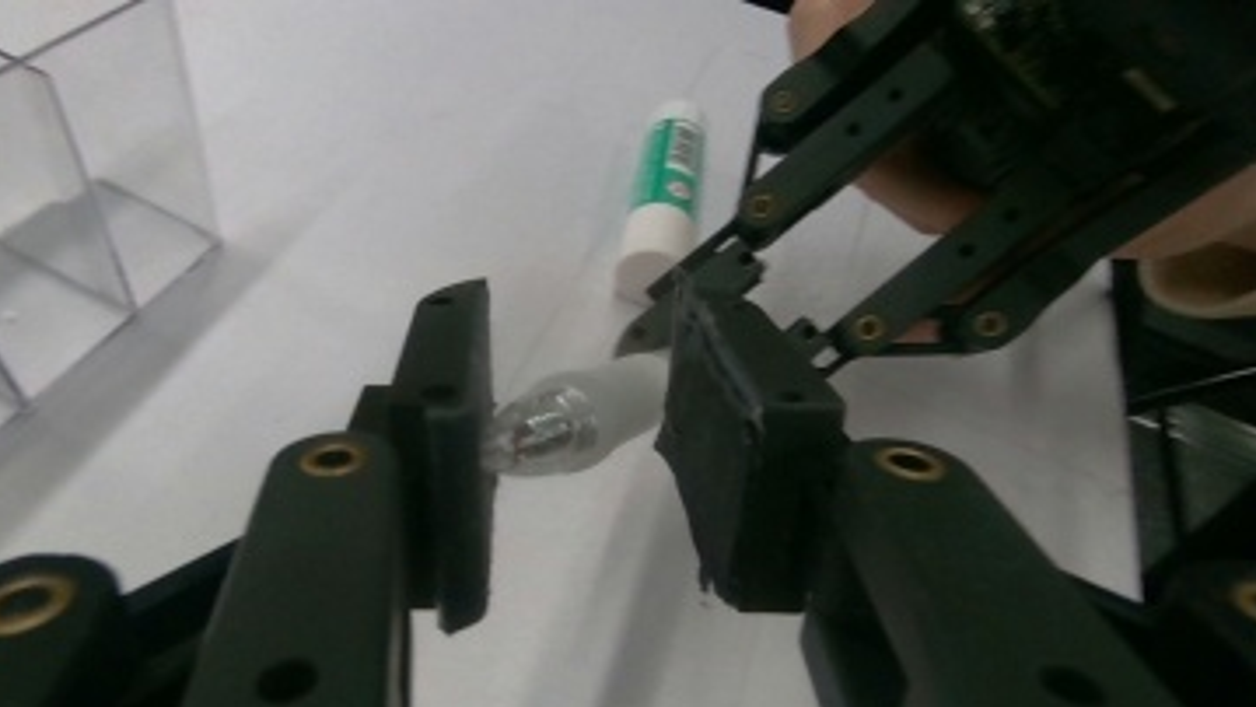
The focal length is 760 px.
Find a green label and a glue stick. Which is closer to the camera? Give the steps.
Green label: pixel (673, 138), depth ~ 28.8 cm
Glue stick: pixel (659, 236), depth ~ 25.4 cm
Comparison: 25.4 < 28.8
Closer: glue stick
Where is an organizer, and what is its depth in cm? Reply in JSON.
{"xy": [1, 208], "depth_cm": 17.2}
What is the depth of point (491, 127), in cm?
31.7
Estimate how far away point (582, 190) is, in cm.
30.2
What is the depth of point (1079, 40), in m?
0.145
